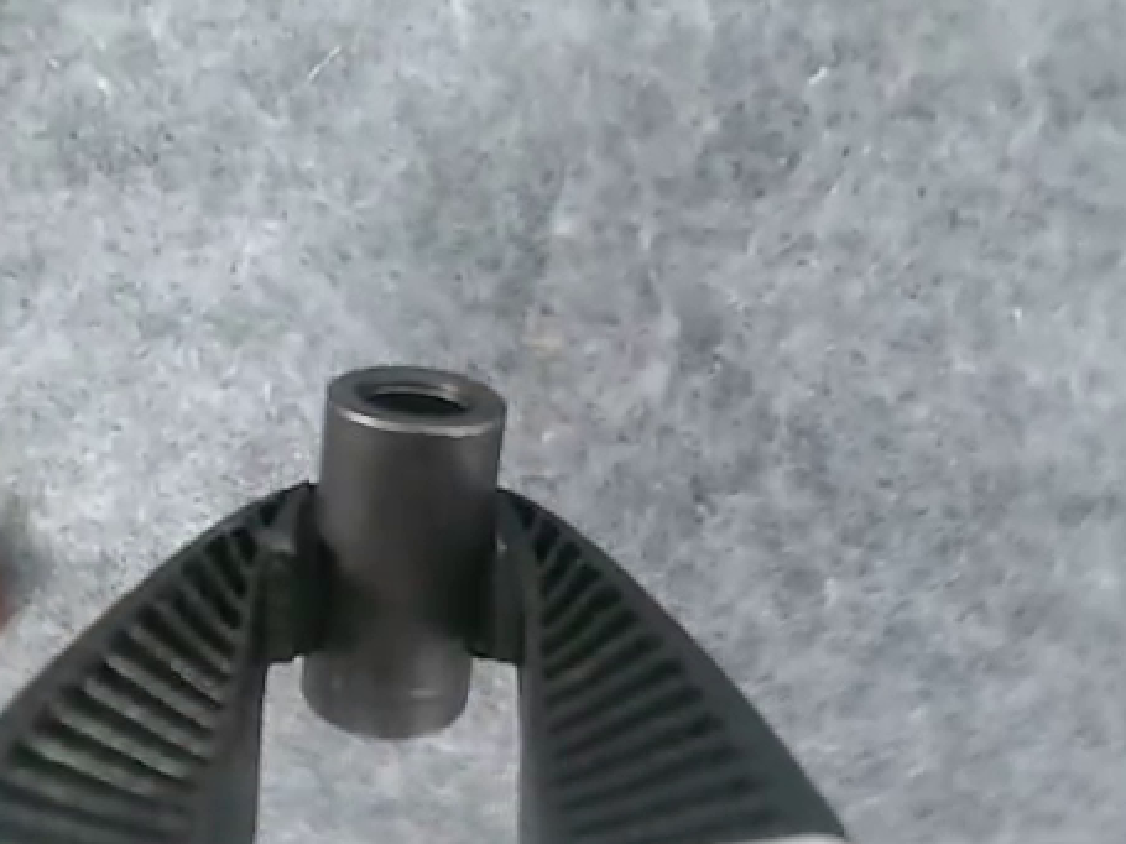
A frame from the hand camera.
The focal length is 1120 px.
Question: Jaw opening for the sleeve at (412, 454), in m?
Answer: Maybe 0.019 metres.

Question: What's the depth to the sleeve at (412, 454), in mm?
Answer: 115 millimetres.

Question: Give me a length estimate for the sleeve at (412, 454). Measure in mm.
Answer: My estimate is 41 millimetres.

